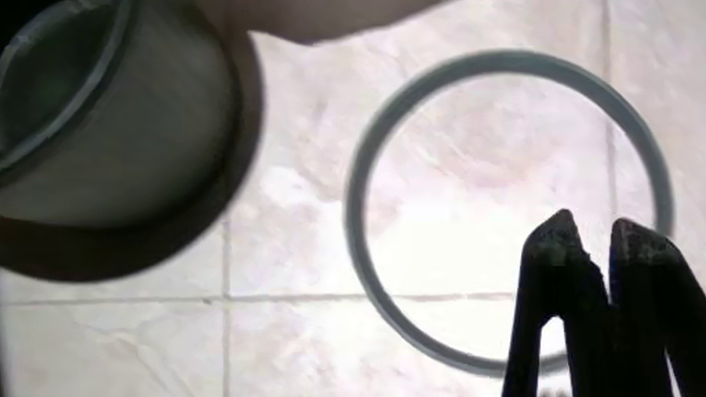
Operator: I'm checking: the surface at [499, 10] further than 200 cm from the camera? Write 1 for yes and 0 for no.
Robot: 0
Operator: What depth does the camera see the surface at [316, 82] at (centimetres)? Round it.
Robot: 75 cm
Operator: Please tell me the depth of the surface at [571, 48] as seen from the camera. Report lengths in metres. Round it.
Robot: 0.72 m
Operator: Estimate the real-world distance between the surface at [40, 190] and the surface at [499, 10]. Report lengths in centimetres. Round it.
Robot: 38 cm
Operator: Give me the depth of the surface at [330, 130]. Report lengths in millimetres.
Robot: 737 mm
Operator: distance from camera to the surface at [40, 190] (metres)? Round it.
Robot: 0.52 m
